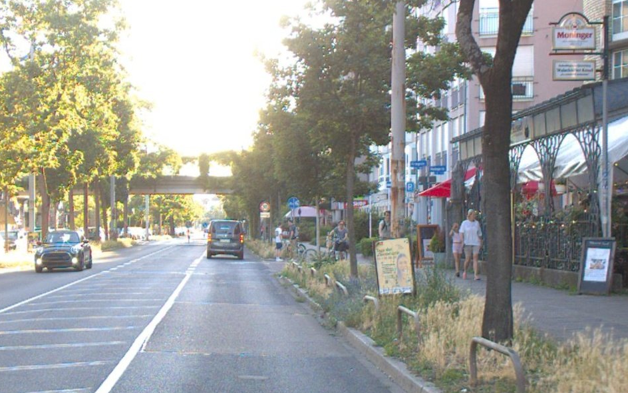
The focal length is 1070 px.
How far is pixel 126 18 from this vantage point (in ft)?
172

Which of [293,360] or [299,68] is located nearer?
[293,360]

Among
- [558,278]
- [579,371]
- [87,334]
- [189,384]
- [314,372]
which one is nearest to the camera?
[579,371]

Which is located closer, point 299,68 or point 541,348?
point 541,348

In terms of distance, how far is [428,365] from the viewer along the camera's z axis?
1114cm

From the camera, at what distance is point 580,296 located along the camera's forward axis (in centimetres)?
1923

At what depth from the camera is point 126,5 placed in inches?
2059

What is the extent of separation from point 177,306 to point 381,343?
855cm

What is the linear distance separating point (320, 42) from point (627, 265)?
785 cm

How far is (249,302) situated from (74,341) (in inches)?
362

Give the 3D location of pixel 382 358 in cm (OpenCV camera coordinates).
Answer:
(82, 186, 1294)

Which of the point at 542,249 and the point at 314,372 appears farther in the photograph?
the point at 542,249

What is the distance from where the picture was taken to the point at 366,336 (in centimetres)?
1504

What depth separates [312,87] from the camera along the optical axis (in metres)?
24.6

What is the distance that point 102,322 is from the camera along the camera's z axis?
17.2m

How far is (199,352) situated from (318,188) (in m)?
18.7

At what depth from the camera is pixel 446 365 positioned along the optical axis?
35.5 ft

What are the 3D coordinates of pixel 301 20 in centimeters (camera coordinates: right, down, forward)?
(-30, -371, 2400)

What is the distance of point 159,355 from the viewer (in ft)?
42.8

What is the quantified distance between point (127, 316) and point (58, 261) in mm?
20149

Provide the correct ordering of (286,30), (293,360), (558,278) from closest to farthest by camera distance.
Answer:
(293,360)
(558,278)
(286,30)

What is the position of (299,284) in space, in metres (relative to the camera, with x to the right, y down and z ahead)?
(-0.40, 2.23, 28.48)

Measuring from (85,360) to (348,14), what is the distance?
14.3m
